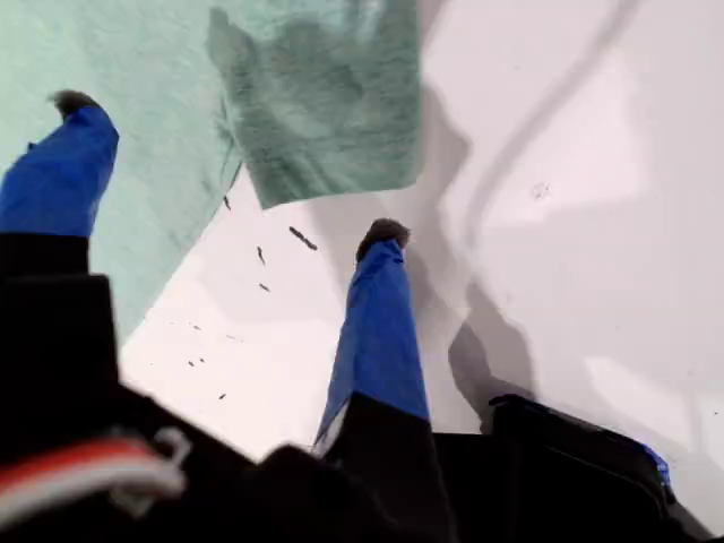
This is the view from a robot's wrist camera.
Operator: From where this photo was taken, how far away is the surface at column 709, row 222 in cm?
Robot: 18.6
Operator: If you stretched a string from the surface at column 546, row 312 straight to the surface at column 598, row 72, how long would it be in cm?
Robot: 8.7
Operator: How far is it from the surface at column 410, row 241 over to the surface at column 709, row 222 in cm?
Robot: 10.1
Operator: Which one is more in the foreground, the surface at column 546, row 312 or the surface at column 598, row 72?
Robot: surface at column 598, row 72
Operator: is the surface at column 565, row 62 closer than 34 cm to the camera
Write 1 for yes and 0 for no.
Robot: 1
